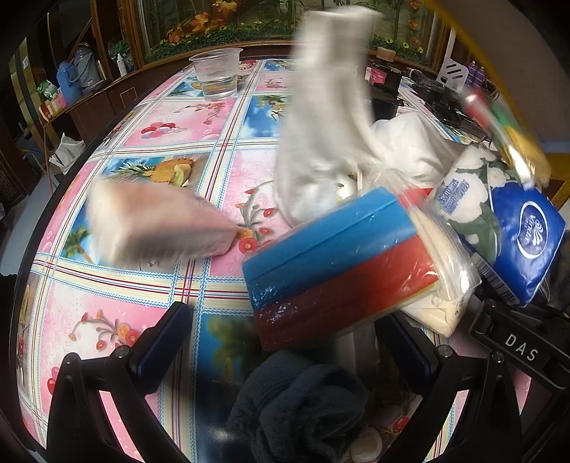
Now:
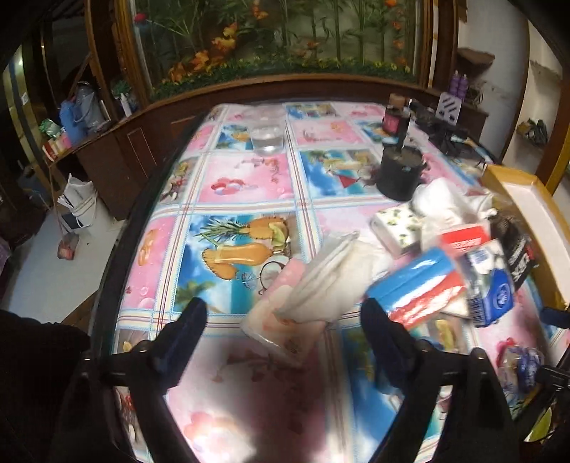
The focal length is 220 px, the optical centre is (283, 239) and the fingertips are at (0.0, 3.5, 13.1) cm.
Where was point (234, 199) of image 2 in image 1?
[155, 142]
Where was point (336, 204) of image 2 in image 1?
[265, 146]
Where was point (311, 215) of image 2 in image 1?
[227, 157]
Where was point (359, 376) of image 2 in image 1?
[211, 392]
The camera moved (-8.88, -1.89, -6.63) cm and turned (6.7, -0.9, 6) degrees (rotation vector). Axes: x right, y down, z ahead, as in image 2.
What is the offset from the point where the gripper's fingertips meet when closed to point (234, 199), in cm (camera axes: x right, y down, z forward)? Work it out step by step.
Match in image 1: (155, 142)
Lens distortion: too large to triangulate
Estimated depth: about 28.2 cm
Right of the camera: about -6.6 cm
Down from the camera: about -5.3 cm
From the fingertips = (right, down, depth) - fingertips = (-6.6, -5.3, 28.2) - (0.0, 3.5, 13.1) = (-6.6, -8.8, 15.1) cm
Would closing now pinch that exact spot? no
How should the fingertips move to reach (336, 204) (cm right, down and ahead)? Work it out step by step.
Match in image 1: (265, 146)
Lens distortion: small
With the camera's turn undone = (265, 146) rotated by (-6.7, 0.9, -6) degrees = (261, 177)
Shift in x = 261 - 336 = -75 px
Pixels from centre = 261 - 283 = -22 px
Depth = (focal length * move right - pixels from centre * move ahead) / shift = (220 * (-8.88) - (-22) * (-6.63)) / (-75) = (-1953.6 - 145.86) / (-75) = -2099.46 / (-75) = 28.0 cm
Right of the camera: about 7.0 cm
Down from the camera: about -4.6 cm
From the fingertips = (right, down, depth) - fingertips = (7.0, -4.6, 28.0) - (0.0, 3.5, 13.1) = (7.0, -8.1, 14.9) cm
Would closing now pinch that exact spot? no
